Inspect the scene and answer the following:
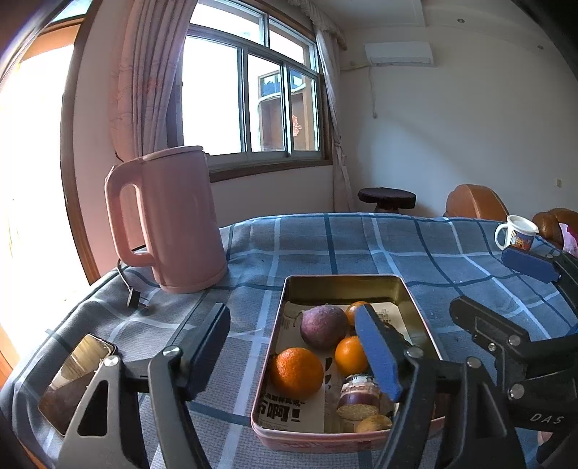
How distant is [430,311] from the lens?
0.808 feet

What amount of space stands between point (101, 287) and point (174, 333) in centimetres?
19.4

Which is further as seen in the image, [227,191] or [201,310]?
[227,191]

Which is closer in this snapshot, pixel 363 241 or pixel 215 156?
pixel 363 241

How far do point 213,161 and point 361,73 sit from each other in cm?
218.3

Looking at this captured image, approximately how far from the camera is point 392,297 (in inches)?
10.72

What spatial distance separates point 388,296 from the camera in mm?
275

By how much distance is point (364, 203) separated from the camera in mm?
2471

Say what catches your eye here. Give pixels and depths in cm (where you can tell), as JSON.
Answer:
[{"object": "pink kettle", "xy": [173, 220], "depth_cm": 29.3}, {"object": "round purple fruit", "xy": [323, 327], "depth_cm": 19.7}, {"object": "phone", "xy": [76, 379]}, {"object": "printed mug", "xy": [517, 233]}, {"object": "pink tin tray", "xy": [343, 280], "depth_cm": 27.4}]

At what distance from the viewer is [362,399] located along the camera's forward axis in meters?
0.13

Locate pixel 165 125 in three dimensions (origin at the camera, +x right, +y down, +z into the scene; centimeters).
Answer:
(-60.1, -59.1, 82.1)

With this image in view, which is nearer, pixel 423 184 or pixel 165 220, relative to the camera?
pixel 165 220

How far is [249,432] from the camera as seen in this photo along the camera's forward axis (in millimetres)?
131

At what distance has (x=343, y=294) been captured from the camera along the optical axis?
0.930 feet

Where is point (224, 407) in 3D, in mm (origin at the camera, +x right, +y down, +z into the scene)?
(-59, 140, 152)

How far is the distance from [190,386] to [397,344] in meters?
0.08

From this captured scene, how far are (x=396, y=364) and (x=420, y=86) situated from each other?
2804mm

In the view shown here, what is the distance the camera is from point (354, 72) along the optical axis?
6.493 feet
